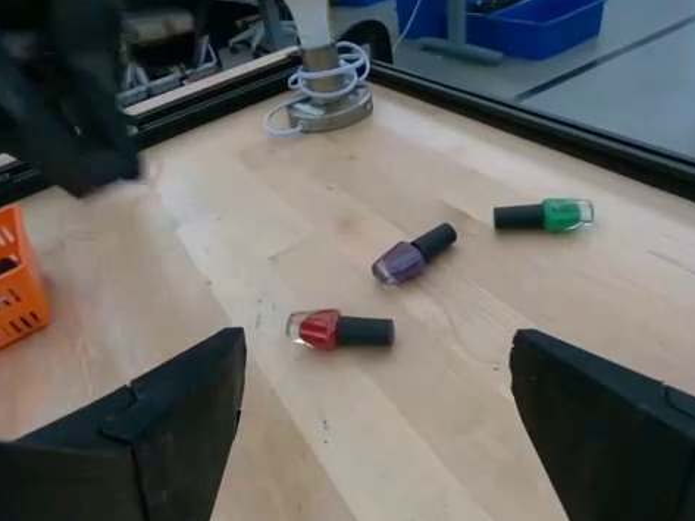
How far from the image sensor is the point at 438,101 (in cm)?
50.6

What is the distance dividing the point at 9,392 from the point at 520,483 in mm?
305

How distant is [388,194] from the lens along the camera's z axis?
0.395 m

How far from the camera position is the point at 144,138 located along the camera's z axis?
0.560 metres

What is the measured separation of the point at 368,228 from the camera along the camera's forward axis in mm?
364

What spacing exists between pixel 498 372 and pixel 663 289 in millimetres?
110

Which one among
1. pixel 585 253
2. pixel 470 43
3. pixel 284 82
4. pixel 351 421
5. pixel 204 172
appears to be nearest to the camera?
pixel 351 421

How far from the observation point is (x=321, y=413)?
9.76 inches

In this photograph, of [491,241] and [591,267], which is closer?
[591,267]

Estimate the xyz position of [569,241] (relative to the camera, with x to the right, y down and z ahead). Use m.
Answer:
(0.145, -0.012, 0.316)

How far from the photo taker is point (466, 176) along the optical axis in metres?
0.396

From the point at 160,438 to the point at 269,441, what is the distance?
18.9cm

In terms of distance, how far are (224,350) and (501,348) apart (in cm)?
20.4

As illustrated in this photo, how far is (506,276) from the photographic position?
0.301 m

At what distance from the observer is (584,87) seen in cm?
233.1

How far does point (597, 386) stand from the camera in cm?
7.6

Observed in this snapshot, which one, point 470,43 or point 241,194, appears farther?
point 470,43

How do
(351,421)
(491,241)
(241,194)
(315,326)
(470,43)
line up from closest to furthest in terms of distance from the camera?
(351,421)
(315,326)
(491,241)
(241,194)
(470,43)

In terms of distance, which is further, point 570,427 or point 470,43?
point 470,43

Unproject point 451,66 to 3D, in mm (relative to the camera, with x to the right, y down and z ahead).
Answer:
(615, -1148, 2830)

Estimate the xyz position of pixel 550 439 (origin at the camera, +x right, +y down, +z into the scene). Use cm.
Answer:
(3.8, 3.4, 9.0)

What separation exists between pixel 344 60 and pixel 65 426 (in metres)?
0.524

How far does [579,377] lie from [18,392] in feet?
1.096
